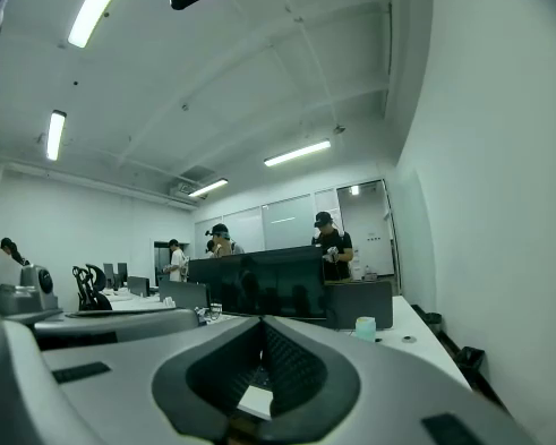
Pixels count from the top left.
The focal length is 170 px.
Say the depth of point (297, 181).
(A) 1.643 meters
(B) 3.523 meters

B

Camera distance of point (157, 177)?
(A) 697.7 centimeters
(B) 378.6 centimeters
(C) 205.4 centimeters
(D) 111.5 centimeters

B

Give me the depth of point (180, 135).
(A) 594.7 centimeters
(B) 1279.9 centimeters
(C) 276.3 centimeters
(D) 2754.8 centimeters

C

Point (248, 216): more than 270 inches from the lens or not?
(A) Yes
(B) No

B

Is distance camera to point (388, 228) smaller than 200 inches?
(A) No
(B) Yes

B

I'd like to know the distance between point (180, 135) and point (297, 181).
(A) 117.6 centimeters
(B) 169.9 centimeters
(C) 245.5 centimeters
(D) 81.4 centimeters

C

